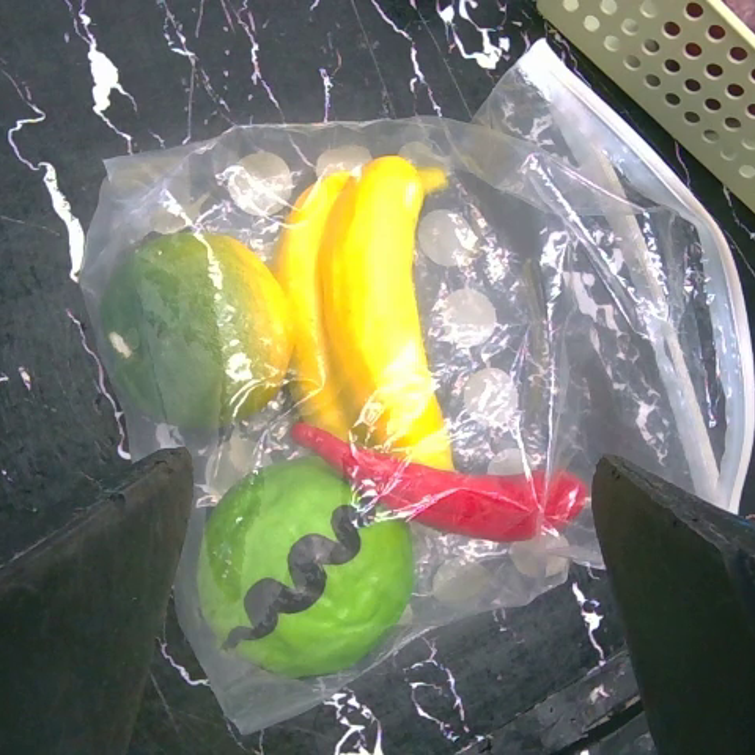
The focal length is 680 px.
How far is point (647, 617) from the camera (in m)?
0.116
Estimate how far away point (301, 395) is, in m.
0.251
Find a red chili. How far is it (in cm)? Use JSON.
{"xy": [488, 507], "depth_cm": 26.4}
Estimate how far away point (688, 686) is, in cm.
10.0
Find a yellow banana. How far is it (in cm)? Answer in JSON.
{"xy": [368, 294], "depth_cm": 25.4}
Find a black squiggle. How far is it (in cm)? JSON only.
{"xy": [271, 598], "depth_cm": 22.5}
